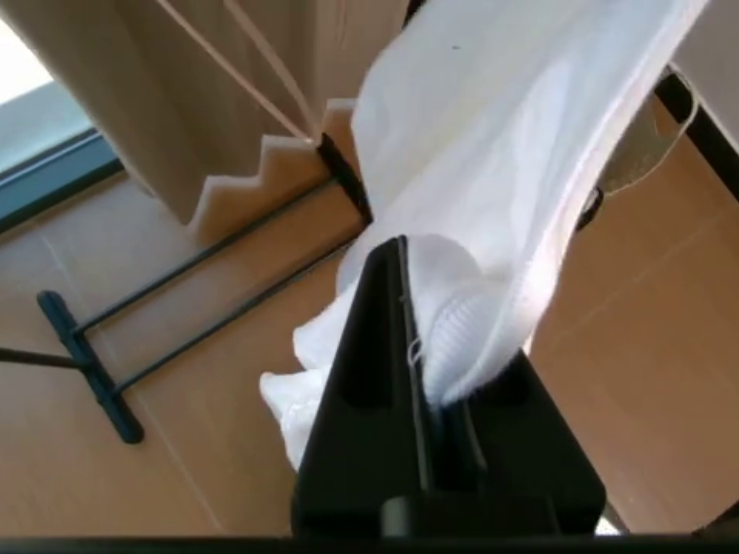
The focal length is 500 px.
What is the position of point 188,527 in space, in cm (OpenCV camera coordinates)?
(-38.5, 53.2, 106.6)

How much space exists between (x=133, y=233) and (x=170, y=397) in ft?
1.329

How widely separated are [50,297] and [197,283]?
1.054 ft

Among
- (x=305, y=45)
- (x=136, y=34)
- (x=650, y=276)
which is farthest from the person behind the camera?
(x=650, y=276)

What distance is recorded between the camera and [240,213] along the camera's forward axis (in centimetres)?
125.9

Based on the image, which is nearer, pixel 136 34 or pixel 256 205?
pixel 136 34

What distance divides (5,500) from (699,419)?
5.329ft

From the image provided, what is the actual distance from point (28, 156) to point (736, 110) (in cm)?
179.3

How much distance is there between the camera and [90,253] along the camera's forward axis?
1.191 m

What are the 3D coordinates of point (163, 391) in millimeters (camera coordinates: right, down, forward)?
(-463, 258, 1133)

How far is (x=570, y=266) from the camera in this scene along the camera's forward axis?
52.55 inches

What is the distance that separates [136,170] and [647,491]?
4.443 ft

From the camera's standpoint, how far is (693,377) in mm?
1298

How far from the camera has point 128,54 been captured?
2.495 feet

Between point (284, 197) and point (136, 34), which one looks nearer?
point (136, 34)

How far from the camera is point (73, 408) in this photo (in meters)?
1.102

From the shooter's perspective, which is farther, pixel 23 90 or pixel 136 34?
pixel 23 90

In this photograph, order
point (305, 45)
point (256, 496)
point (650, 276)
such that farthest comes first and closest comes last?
1. point (650, 276)
2. point (256, 496)
3. point (305, 45)

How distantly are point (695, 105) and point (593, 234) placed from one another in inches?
16.02

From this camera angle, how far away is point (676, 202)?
142.4cm

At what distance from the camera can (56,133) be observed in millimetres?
1163

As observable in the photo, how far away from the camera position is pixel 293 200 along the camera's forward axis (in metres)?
1.269

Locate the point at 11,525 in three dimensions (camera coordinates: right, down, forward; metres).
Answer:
(-0.735, 0.512, 1.032)
